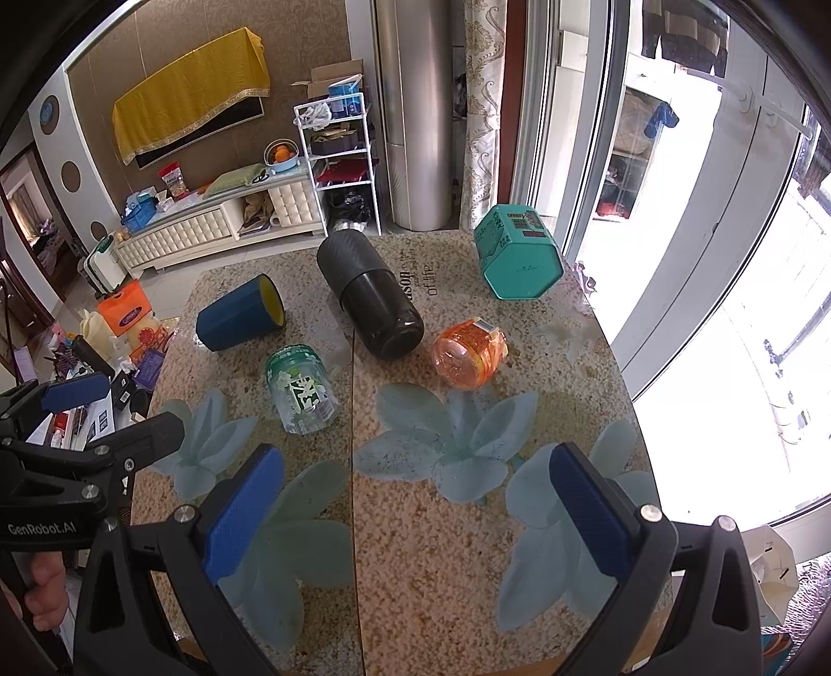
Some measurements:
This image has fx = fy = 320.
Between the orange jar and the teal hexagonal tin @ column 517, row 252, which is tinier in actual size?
the orange jar
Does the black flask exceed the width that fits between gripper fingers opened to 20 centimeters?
nope
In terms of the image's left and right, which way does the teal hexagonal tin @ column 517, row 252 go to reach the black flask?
left
